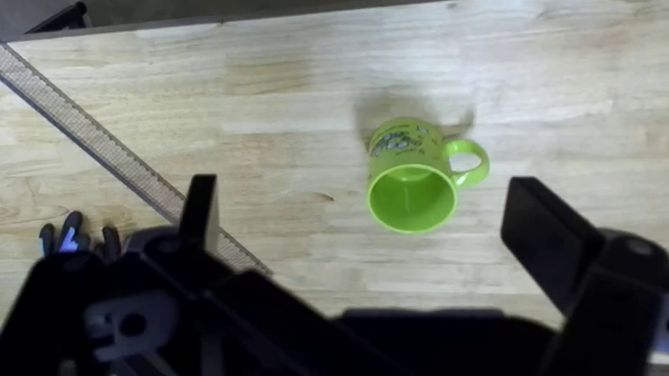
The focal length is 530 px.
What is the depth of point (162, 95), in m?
0.627
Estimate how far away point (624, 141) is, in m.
0.555
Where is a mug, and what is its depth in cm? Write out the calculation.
Pixel: (410, 179)
Endpoints: (370, 135), (455, 206)
Size in pixels = √((455 - 370)² + (206 - 135)²) = 111 px
Actual size ≈ 11.5 cm
Depth = focal length · actual size / size in pixels = 530 · 11.5 / 111 = 54.9 cm
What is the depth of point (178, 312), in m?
0.106
